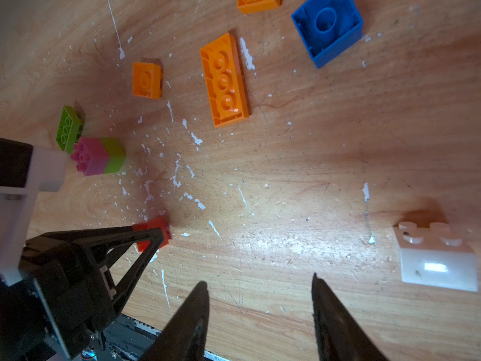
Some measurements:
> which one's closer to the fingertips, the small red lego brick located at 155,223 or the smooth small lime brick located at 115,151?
small red lego brick
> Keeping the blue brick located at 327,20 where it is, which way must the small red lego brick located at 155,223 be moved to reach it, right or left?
right
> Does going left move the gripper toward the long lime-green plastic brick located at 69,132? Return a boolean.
true
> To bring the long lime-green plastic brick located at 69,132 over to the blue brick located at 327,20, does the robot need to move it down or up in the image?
up
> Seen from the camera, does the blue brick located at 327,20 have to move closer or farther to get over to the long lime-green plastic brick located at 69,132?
farther
